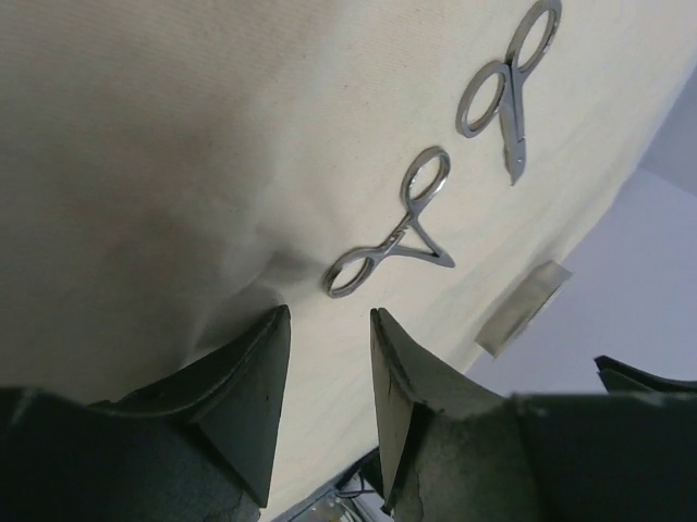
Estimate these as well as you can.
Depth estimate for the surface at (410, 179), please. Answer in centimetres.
14.9 centimetres

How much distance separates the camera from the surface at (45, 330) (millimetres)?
82 millimetres

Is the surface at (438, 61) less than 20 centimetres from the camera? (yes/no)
yes

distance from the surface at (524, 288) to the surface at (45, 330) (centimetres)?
65.1 centimetres

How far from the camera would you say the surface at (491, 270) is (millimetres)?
387 millimetres

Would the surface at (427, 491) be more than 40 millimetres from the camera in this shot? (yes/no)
yes

